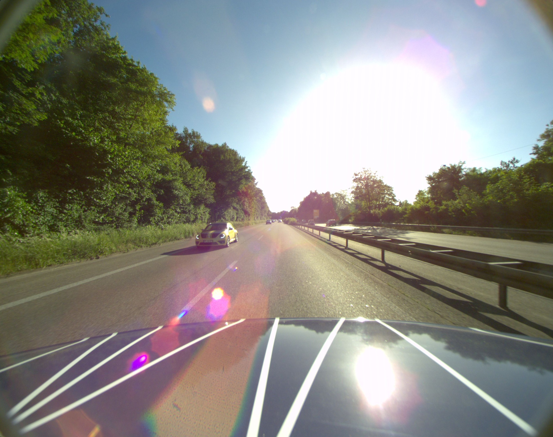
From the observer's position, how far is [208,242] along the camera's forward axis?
35.3 ft

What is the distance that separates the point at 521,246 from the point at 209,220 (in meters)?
32.7

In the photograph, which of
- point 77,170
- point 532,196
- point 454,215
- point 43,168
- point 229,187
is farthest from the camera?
point 229,187

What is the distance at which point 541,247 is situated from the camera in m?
10.8

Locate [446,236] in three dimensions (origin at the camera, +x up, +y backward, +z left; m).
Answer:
(-1.41, -17.15, -14.95)

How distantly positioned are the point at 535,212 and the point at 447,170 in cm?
2781

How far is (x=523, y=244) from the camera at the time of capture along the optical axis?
11966mm

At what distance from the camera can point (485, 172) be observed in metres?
36.6

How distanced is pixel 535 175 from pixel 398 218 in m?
15.2

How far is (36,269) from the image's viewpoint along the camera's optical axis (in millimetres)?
6780

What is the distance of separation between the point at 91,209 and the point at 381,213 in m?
43.8

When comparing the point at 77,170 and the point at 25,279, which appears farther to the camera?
the point at 77,170

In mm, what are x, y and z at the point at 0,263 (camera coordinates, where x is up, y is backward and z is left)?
(-1357, -6139, 8769)

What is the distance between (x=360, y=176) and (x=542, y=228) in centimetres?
3264

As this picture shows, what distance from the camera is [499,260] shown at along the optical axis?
27.1 ft

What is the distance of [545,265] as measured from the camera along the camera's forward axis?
7.25 metres

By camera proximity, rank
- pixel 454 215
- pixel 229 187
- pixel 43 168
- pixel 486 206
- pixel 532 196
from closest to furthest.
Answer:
pixel 43 168, pixel 532 196, pixel 486 206, pixel 454 215, pixel 229 187

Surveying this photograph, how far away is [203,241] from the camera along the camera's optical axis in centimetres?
1071

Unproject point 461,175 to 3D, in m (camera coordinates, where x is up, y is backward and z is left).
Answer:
(8.40, -36.28, -34.28)

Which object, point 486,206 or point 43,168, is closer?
point 43,168

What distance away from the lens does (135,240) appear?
1197cm

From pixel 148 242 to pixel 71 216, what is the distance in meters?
3.99
